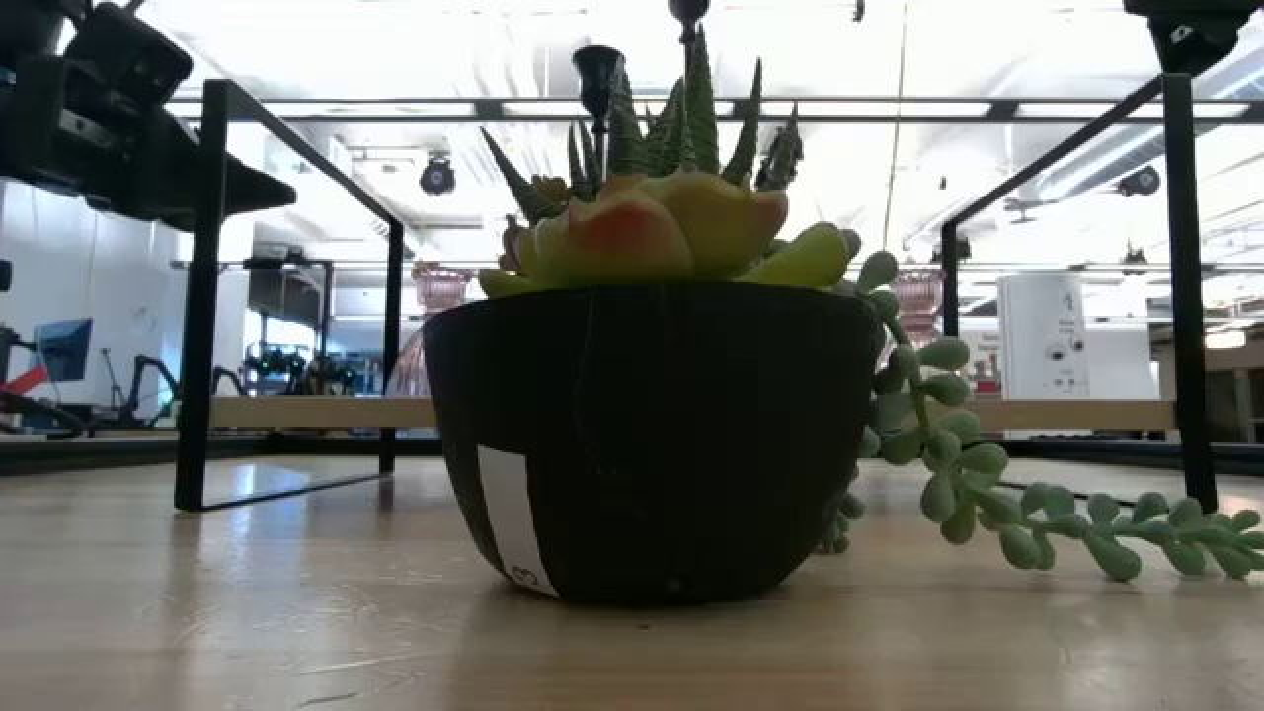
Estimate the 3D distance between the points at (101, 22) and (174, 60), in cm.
4.1
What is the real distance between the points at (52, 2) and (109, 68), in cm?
7.3
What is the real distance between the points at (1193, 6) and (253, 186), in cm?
59.9
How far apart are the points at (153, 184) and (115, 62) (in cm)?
7.1
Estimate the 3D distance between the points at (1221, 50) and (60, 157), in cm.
72.7
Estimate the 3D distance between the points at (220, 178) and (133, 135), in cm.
4.5
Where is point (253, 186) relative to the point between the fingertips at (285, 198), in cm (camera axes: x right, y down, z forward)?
-1.3, -0.4, -1.2
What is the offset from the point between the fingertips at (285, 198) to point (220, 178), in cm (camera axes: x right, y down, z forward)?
-2.9, -0.7, -1.9
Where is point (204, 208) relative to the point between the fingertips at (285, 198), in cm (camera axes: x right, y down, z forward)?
-3.8, 1.1, -2.1
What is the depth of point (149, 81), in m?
0.398
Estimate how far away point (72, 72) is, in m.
0.310
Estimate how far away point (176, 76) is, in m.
0.416
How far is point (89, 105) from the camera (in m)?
0.365
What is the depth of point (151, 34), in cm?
37.4
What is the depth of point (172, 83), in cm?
41.6
